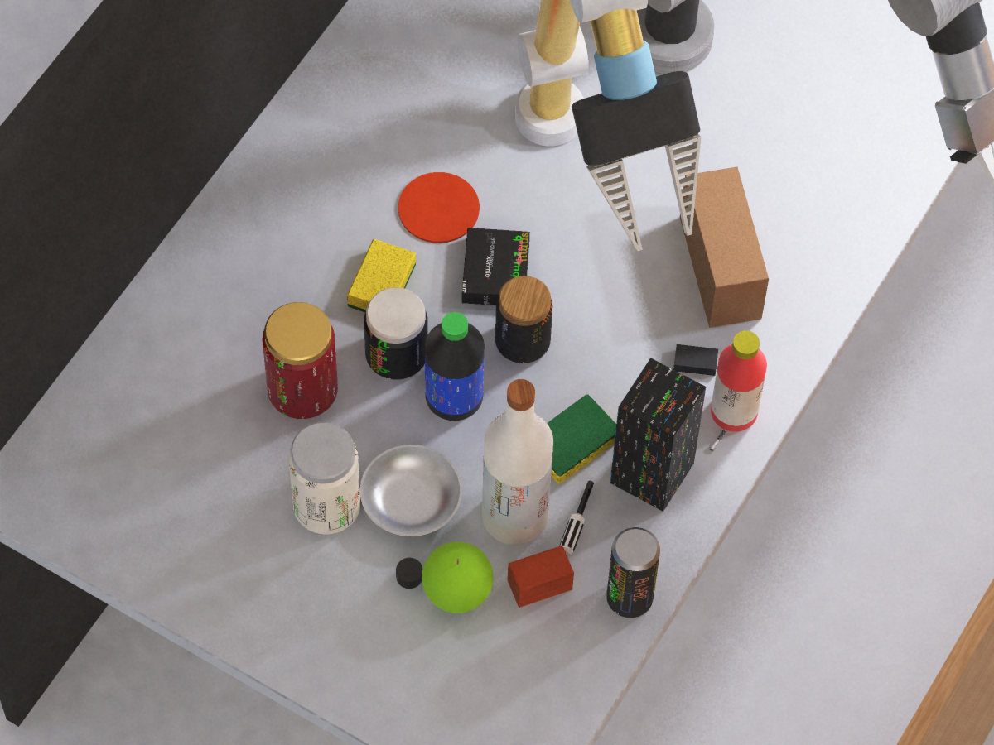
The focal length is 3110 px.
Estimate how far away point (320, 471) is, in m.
3.434
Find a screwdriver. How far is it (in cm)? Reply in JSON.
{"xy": [576, 523], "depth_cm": 354.7}
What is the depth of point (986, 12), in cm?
391.7
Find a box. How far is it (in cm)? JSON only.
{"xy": [657, 434], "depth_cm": 342.6}
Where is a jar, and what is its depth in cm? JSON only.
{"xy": [395, 334], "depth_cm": 356.6}
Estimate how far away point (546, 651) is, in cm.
349.0
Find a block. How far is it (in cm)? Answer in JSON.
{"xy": [696, 359], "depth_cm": 365.4}
